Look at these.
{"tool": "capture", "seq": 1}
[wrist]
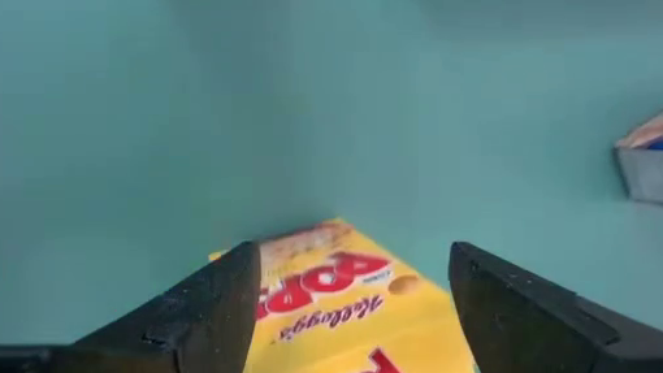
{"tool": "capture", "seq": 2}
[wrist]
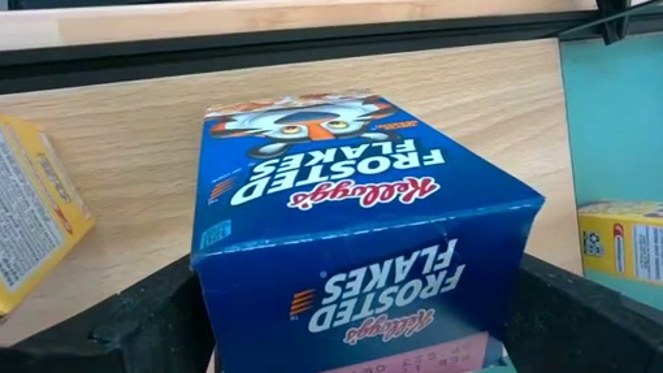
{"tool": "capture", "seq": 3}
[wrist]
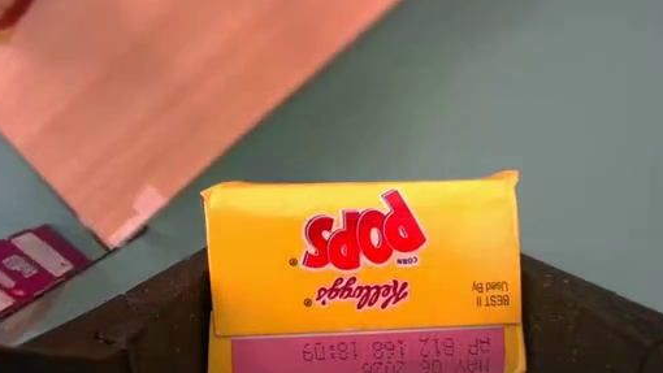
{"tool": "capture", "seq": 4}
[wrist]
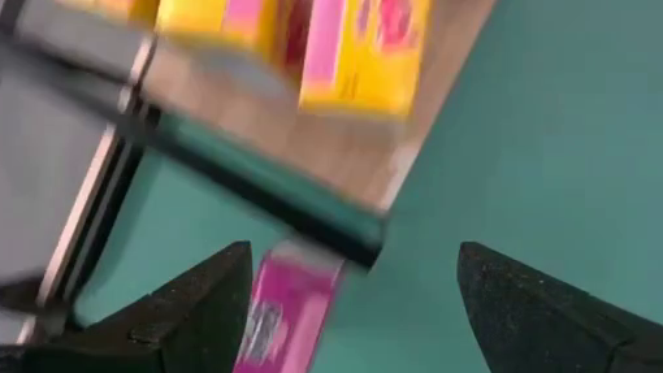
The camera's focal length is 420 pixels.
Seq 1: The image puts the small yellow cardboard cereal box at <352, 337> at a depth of 4.5 inches.
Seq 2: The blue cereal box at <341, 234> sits 3.1 inches from the camera.
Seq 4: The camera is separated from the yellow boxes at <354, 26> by 6.3 inches.
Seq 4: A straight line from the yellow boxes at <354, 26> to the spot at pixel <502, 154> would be 7.2 inches long.
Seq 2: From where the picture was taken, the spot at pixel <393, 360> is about 3.9 inches away.
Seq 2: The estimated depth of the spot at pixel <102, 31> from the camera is 8.4 inches.
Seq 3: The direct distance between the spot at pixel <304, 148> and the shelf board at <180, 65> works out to 3.8 inches.
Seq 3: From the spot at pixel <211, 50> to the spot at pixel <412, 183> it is 7.4 inches.
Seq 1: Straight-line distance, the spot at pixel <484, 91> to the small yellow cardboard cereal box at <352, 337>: 7.2 inches.
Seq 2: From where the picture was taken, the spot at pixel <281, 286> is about 3.2 inches away.
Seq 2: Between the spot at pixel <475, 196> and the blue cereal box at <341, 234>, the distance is 1.2 inches.
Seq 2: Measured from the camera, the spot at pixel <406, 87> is 9.8 inches away.
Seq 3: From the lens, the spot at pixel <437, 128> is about 11.4 inches away.
